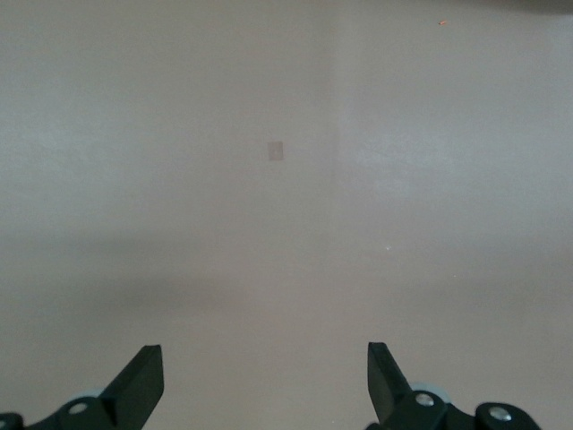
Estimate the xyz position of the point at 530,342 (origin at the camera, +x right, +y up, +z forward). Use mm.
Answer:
(431, -221, 615)

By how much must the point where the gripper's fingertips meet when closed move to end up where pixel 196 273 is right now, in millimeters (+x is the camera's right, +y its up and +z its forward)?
(-140, -27, 399)

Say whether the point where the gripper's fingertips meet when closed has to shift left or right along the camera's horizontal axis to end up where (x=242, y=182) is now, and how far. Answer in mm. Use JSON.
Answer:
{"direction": "left", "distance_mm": 65}

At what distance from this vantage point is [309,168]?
1.841ft

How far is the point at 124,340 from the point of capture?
1.852 feet

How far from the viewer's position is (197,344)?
1.882 ft

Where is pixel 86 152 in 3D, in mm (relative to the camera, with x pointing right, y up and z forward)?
(-315, 103, 535)

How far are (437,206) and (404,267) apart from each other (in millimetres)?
117

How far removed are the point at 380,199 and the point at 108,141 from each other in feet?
1.447

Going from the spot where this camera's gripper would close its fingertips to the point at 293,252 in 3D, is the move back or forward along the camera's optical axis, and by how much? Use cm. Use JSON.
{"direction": "forward", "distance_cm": 40.6}

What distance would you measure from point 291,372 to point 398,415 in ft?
1.745

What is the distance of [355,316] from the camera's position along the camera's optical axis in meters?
0.588

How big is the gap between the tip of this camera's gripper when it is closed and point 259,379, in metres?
0.473

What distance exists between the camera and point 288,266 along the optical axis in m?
0.572

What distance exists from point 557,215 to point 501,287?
157 millimetres

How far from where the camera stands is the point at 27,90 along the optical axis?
0.521 meters

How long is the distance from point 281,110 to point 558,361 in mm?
661

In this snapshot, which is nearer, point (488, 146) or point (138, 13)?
point (138, 13)

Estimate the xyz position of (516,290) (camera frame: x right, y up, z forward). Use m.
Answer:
(0.399, -0.126, 0.604)

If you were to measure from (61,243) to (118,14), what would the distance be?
0.363 m

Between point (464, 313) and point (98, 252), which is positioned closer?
point (98, 252)

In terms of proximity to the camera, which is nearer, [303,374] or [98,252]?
[98,252]

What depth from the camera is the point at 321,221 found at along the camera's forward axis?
1.869 ft

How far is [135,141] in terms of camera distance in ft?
1.767

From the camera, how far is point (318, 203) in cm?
56.7
